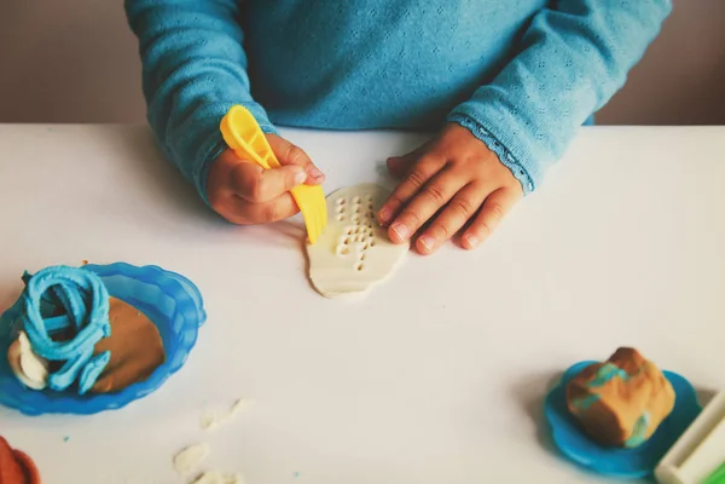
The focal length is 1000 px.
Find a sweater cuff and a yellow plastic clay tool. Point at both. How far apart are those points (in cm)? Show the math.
Sweater cuff: pixel (496, 149), depth ≈ 70.9 cm
Yellow plastic clay tool: pixel (266, 159), depth ≈ 67.1 cm
Difference across the image ≈ 15.9 cm
Depth difference = 70.9 - 67.1 = 3.8 cm
Total distance = √(difference across the image² + depth difference²) = √(15.9² + 3.8²) = 16.3 cm
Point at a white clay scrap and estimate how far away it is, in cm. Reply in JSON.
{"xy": [353, 245], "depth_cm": 67.4}
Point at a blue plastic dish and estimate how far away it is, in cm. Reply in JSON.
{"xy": [619, 456], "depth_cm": 55.5}
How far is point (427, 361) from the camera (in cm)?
60.2
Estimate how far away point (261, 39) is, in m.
0.80
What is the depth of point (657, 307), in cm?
62.7
